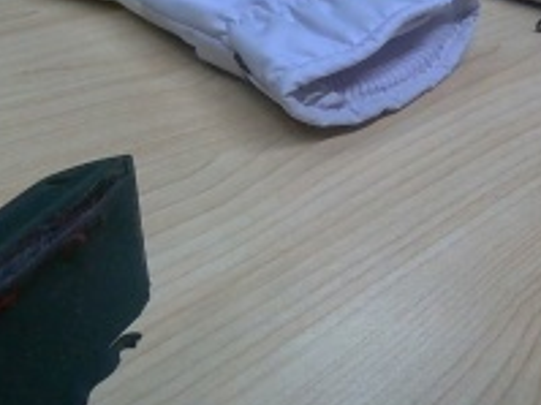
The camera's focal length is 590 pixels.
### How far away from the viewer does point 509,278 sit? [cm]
16.5 cm

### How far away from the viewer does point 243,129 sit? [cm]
22.5 cm

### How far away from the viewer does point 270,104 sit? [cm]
23.8 cm

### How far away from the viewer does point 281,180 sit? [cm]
20.2 cm

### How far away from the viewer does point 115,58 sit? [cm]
26.7 cm

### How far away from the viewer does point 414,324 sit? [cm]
15.4 cm

